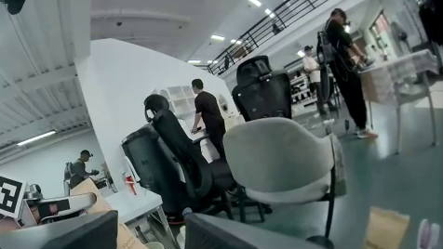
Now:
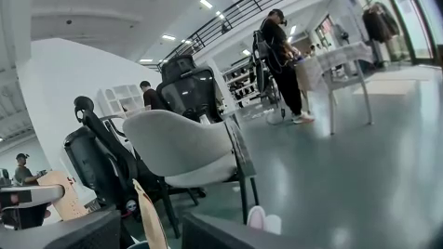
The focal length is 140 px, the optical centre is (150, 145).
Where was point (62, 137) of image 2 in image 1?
[124, 136]
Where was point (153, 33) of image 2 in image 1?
[202, 34]
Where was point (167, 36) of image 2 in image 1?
[216, 36]
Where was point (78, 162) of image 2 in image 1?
[136, 162]
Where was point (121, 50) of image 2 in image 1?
[170, 51]
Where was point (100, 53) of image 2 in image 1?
[153, 53]
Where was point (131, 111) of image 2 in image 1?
[185, 113]
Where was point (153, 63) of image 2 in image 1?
[202, 64]
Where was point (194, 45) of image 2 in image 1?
[245, 45]
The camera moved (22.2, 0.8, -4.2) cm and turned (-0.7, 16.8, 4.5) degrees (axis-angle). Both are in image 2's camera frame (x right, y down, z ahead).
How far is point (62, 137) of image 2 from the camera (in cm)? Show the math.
In image 1: (124, 136)
Lens distortion: too large to triangulate
Depth ~ 158.1 cm
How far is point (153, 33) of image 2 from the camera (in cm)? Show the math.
In image 1: (202, 34)
Lens distortion: too large to triangulate
Depth ~ 491.9 cm
